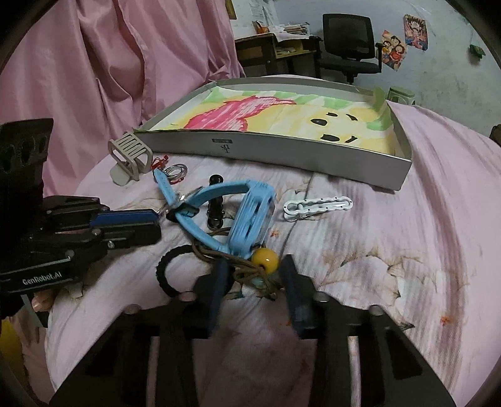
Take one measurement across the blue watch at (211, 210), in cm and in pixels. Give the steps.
Physical span ≈ 4.5 cm
Edges: (207, 246), (214, 184)
Apparent span = √((214 - 207)² + (246 - 184)²) = 62 px
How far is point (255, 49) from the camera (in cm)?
74.2
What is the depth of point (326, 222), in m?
0.132
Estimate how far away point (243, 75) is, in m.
0.878
